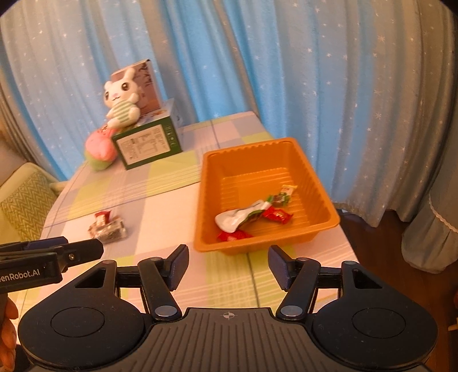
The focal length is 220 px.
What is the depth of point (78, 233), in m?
0.476
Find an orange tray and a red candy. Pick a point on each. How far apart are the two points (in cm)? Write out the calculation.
Orange tray: at (239, 176), depth ≈ 51.1 cm
Red candy: at (275, 215), depth ≈ 37.5 cm
Gap across the image ≈ 10.0 cm
Depth gap = 51.1 − 37.5 = 13.6 cm
Distance = √(gap across the image² + depth gap²) = √(10.0² + 13.6²) = 16.9 cm
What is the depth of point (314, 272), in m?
0.079
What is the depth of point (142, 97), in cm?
64.0
